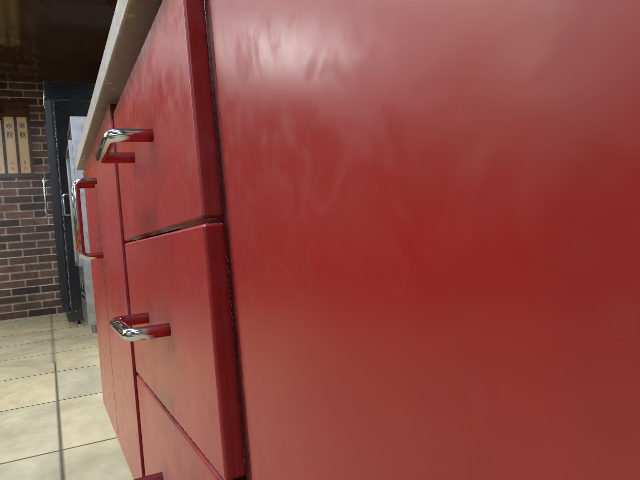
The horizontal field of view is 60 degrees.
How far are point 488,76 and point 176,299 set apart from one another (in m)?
0.46

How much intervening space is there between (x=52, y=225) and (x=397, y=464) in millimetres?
5899

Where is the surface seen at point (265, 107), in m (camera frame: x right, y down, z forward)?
(-0.028, -0.069, 0.286)

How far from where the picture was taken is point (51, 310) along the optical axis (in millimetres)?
5416

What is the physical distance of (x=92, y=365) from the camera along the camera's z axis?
8.712 ft

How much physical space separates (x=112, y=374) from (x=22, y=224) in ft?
15.75

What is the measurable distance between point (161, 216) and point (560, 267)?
0.51 meters

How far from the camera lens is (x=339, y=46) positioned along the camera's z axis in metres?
0.21

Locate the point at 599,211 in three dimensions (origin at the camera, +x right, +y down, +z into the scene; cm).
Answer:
(6.1, -0.6, 11.9)

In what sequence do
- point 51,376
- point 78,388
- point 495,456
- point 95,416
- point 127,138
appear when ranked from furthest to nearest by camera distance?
point 51,376 > point 78,388 > point 95,416 > point 127,138 > point 495,456

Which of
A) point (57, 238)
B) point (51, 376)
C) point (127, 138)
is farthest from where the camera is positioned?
point (57, 238)

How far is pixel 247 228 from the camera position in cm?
32.6

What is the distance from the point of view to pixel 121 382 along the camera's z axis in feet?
3.46

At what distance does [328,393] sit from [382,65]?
0.14 m

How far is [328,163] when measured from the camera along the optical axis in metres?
0.23

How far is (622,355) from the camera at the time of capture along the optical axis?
0.12m

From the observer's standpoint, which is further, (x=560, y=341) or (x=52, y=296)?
(x=52, y=296)

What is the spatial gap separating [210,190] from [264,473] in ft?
0.71

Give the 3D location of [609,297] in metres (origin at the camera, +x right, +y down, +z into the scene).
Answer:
(0.062, 0.012, 0.118)

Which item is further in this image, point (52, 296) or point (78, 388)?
point (52, 296)

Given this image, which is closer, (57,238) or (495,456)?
(495,456)

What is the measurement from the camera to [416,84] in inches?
6.77

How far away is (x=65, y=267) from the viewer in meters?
4.36
